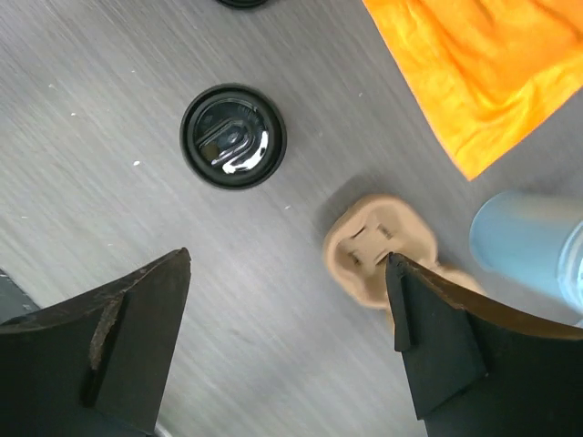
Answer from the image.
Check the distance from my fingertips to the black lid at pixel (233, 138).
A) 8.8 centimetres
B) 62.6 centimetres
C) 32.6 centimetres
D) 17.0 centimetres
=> D
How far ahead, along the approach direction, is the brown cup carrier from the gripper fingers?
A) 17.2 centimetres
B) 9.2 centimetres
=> A
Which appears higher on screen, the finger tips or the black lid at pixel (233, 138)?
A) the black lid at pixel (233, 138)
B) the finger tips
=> A
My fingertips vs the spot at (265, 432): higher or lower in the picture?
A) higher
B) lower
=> A
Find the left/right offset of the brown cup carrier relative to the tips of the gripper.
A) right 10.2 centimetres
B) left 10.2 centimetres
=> A
